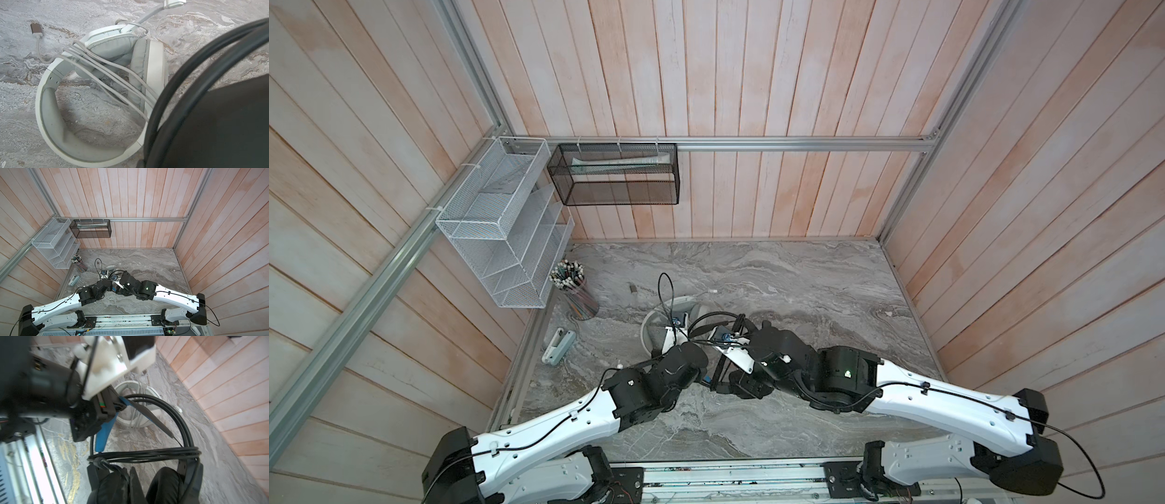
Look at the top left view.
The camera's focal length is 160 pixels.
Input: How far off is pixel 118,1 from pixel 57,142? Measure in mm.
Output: ~329 mm
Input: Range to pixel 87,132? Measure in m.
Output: ~0.279 m
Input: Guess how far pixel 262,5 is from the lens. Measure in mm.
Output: ~413 mm
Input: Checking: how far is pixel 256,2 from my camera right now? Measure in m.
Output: ~0.416 m
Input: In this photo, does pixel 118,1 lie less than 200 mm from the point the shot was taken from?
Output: Nope
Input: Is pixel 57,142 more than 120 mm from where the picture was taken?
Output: Yep
